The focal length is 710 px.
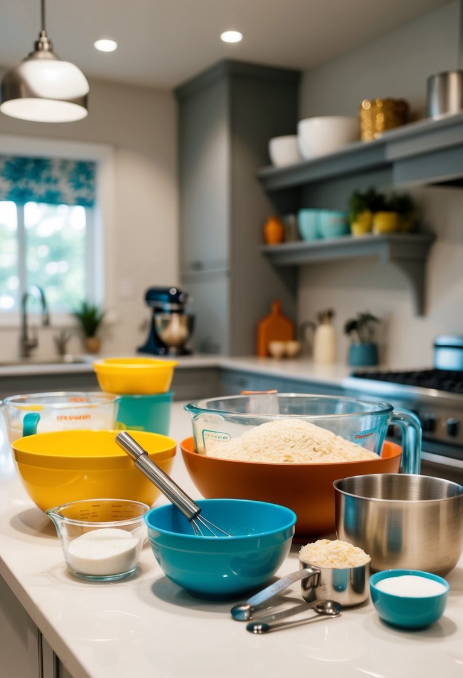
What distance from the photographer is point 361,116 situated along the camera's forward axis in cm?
327

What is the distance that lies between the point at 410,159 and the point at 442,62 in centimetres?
68

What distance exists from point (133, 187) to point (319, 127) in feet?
4.66

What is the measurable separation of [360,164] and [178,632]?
2890 millimetres

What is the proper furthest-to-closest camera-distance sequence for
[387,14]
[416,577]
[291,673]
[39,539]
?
[387,14], [39,539], [416,577], [291,673]

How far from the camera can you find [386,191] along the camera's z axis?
3.54 metres

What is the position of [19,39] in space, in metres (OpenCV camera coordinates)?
(-1.07, -1.51, 3.54)

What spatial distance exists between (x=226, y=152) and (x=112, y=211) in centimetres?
84

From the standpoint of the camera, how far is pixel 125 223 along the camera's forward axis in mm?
4416

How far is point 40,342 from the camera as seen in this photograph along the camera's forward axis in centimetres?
426

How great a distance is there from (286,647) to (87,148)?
3978mm

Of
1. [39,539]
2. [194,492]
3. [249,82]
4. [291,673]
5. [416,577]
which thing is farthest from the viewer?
[249,82]

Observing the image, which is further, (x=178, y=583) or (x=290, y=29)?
(x=290, y=29)

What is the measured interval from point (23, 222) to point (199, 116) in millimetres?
1249

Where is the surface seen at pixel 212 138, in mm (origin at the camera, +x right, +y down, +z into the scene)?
(-113, -1173, 4133)

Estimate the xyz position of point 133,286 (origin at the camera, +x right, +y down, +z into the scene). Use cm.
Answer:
(-62, -33, 447)

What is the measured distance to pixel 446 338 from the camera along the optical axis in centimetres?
308

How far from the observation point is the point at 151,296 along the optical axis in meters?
4.12

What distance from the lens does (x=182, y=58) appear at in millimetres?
3830

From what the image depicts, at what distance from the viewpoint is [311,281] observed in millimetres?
4179

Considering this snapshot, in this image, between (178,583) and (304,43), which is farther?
(304,43)

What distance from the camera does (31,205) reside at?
433 centimetres

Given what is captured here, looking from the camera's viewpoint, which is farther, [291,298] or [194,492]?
[291,298]
